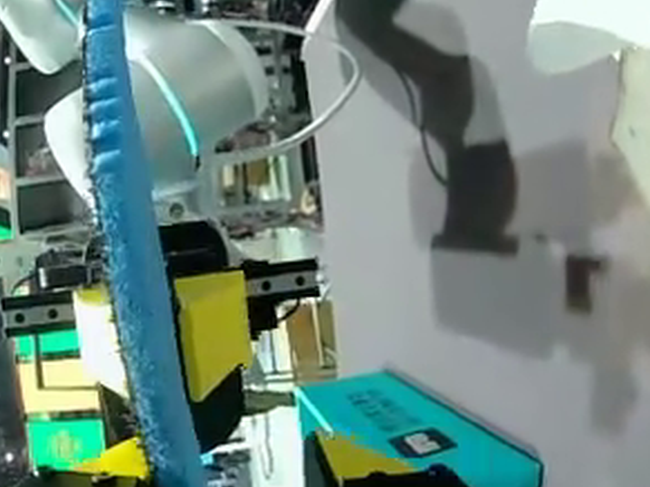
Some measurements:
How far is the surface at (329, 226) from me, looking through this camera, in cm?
91.7
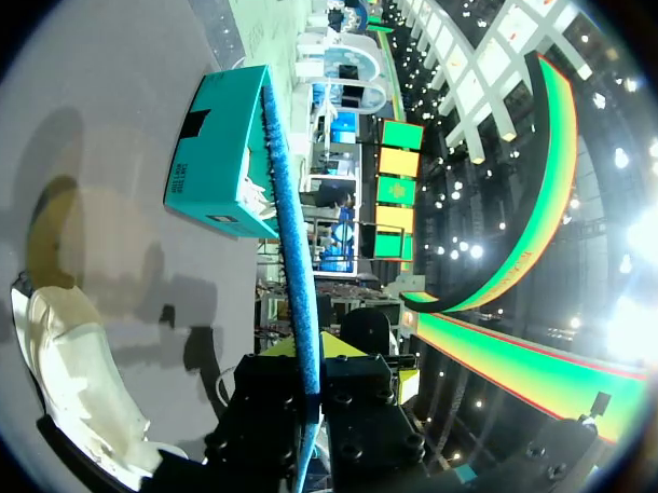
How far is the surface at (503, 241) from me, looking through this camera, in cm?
378.6
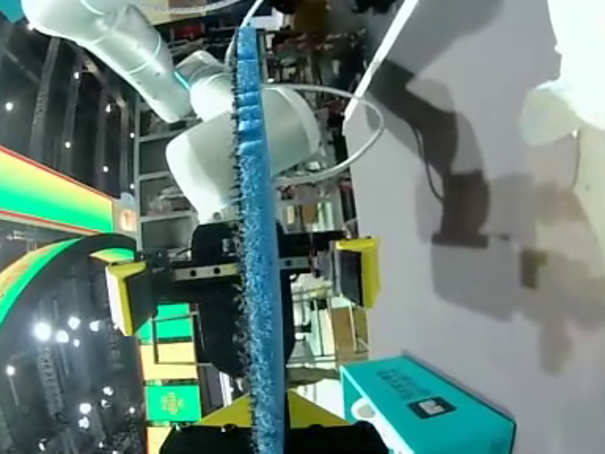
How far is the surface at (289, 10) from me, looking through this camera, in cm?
304.6
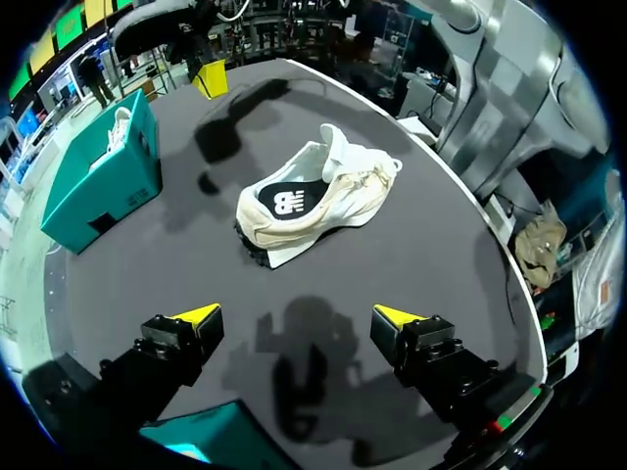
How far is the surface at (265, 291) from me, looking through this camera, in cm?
27.8
